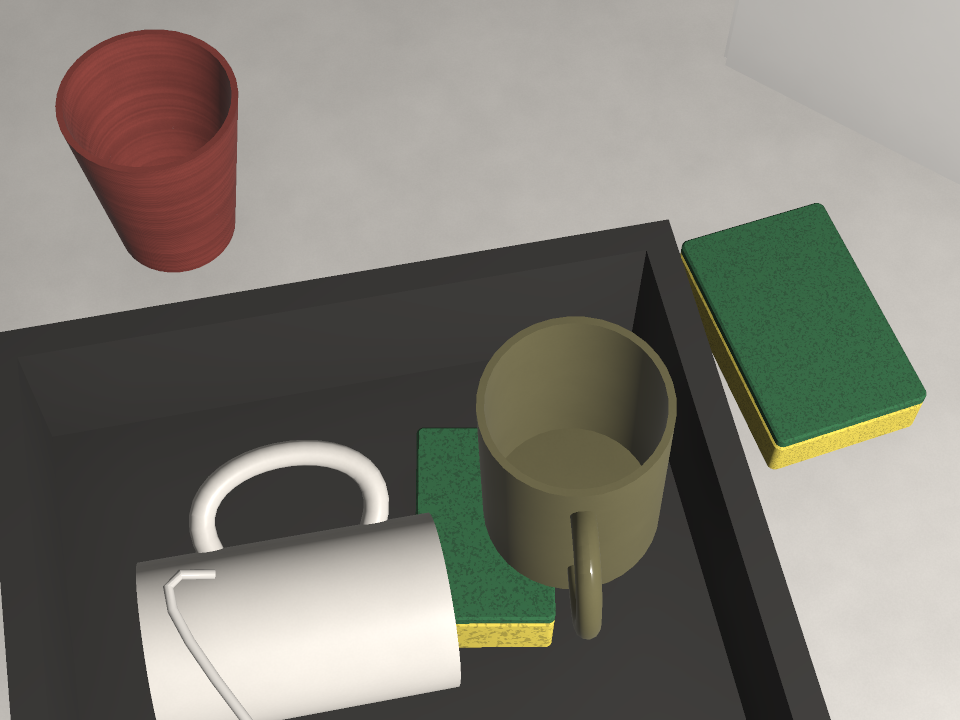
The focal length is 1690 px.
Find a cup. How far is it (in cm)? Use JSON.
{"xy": [153, 124], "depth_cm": 81.0}
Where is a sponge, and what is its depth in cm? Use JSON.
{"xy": [800, 336], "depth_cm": 77.1}
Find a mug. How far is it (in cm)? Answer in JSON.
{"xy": [301, 605], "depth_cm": 62.1}
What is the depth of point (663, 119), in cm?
86.9
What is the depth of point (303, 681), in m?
0.623
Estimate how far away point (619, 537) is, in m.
0.658
